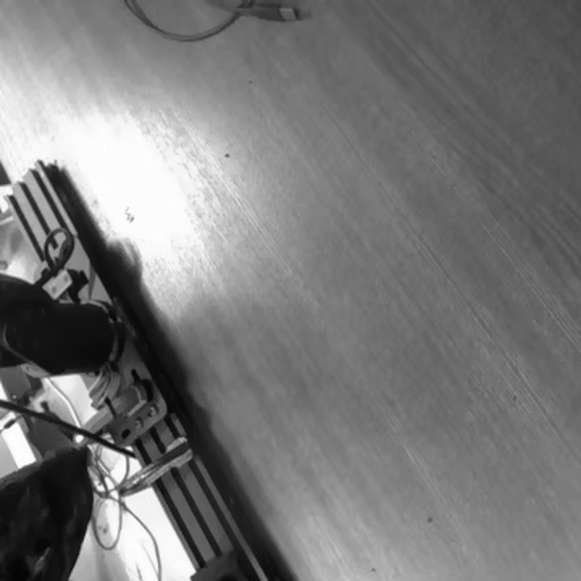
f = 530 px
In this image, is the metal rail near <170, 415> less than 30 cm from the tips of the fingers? no
